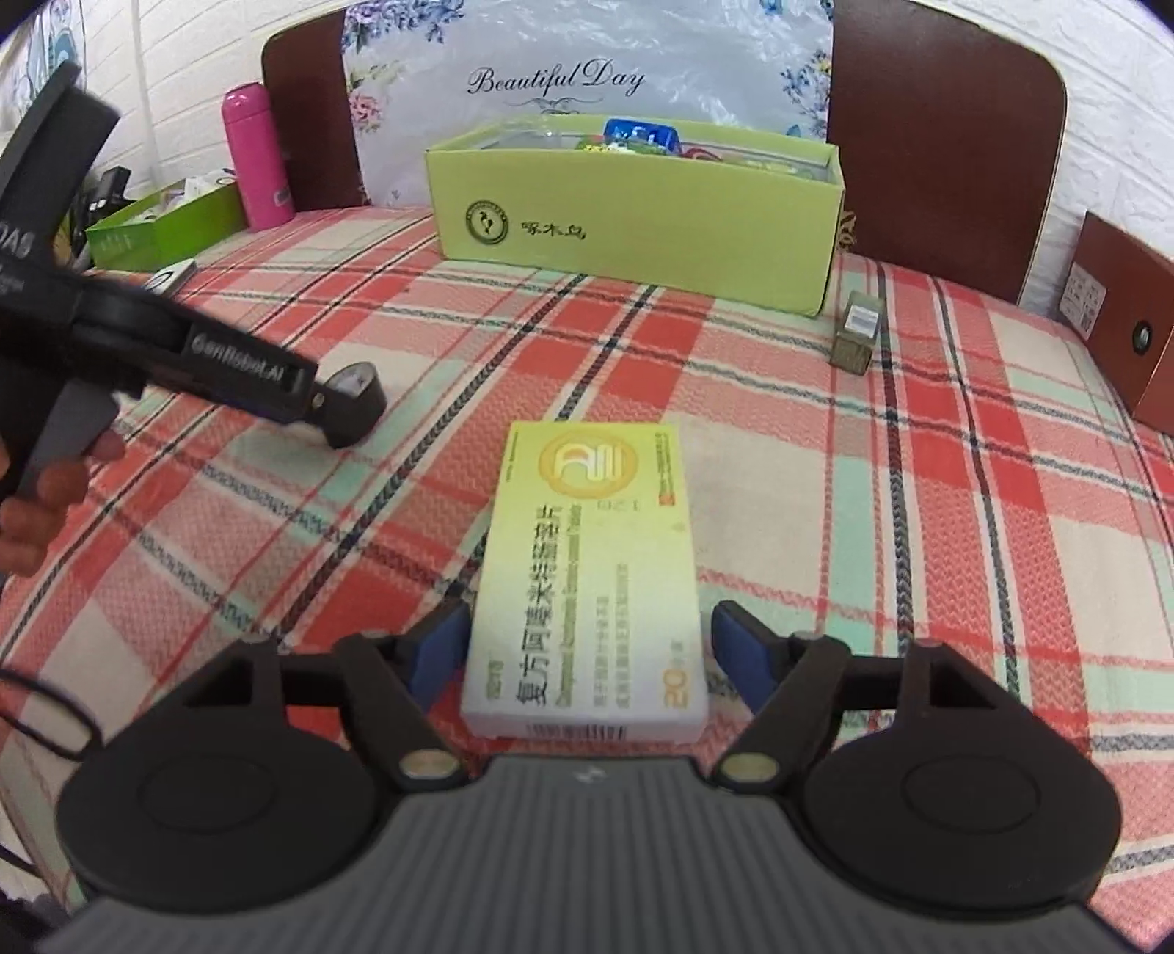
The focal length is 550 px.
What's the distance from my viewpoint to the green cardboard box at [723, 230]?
Roughly 29 cm
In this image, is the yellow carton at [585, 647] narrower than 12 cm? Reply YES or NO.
YES
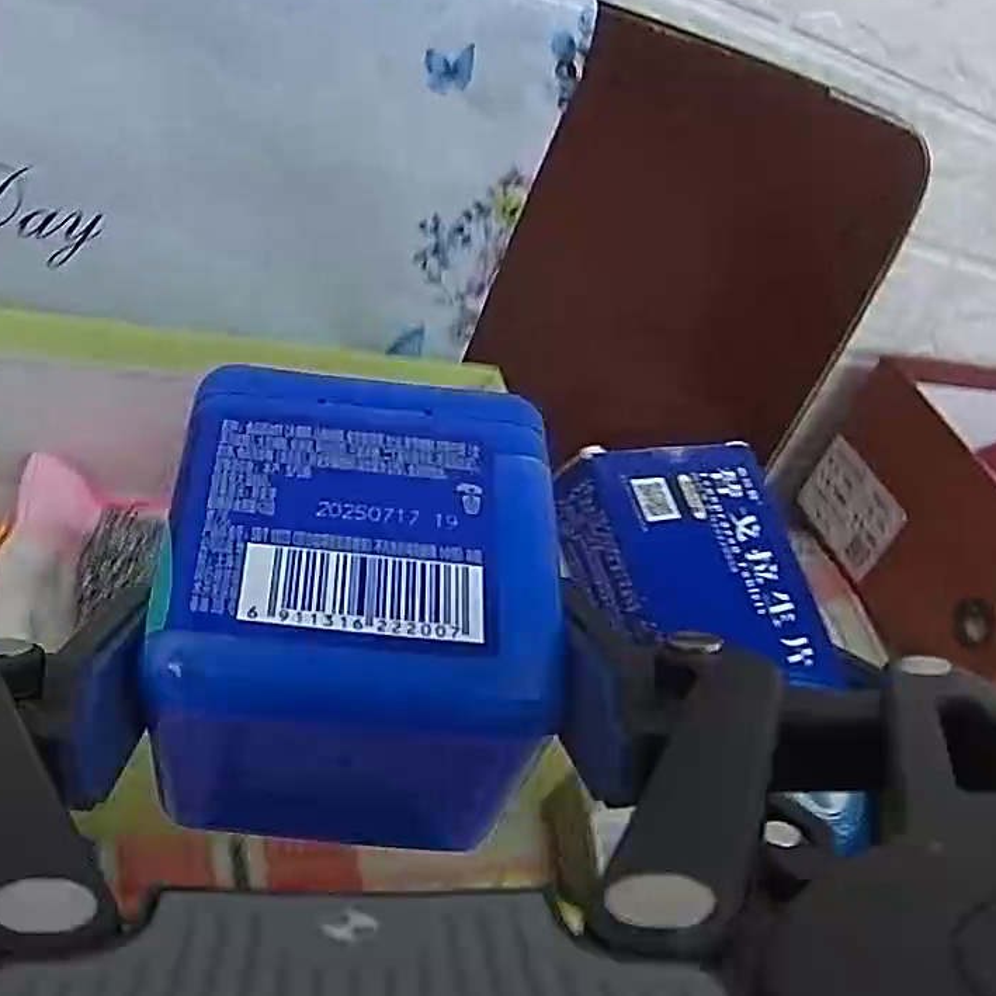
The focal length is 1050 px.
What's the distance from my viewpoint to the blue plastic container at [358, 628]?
Roughly 12 cm
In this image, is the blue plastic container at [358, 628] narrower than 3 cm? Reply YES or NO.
NO
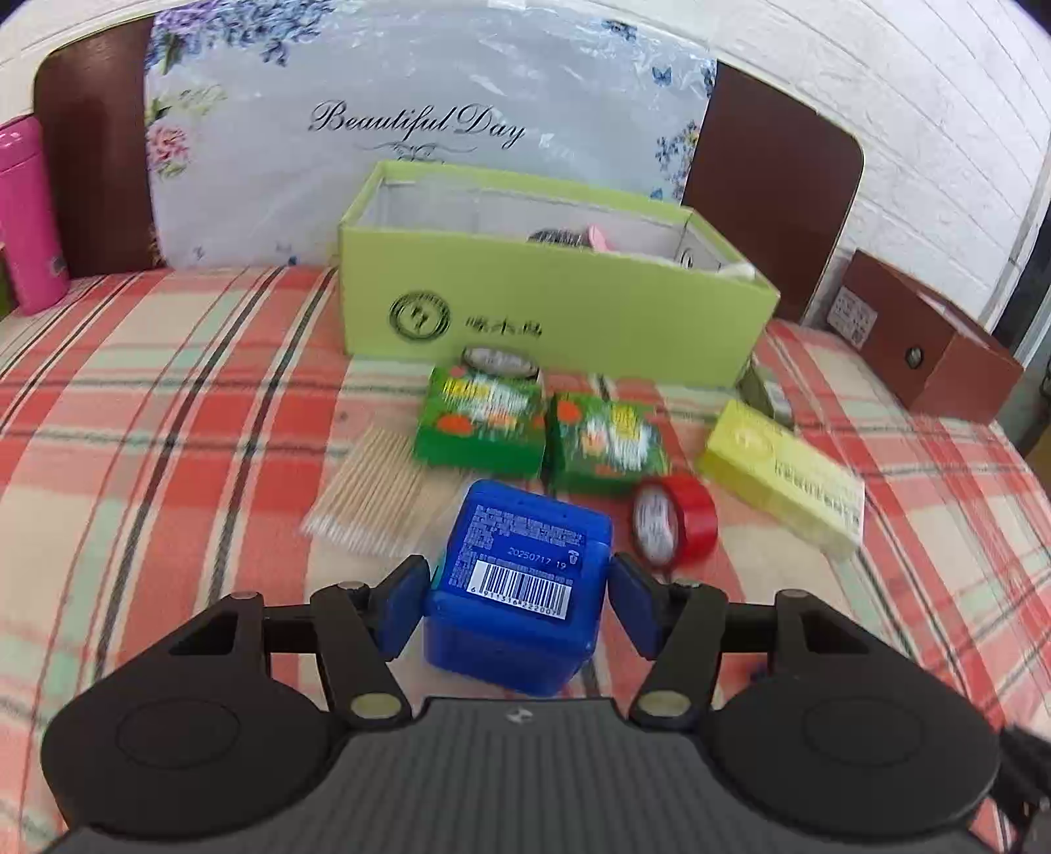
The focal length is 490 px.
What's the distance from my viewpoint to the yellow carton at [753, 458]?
Roughly 27 cm
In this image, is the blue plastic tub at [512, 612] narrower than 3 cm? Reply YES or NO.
NO
